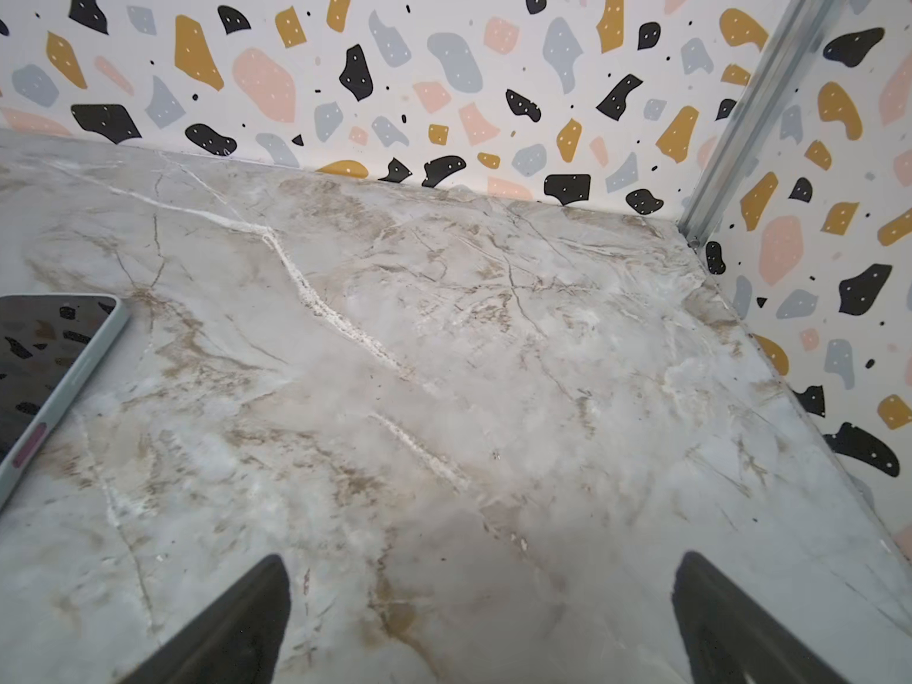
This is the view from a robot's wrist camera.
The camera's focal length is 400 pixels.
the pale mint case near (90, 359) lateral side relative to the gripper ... left
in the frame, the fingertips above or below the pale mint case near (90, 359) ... below
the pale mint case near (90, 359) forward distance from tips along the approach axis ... 13.3 centimeters
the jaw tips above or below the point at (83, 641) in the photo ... above
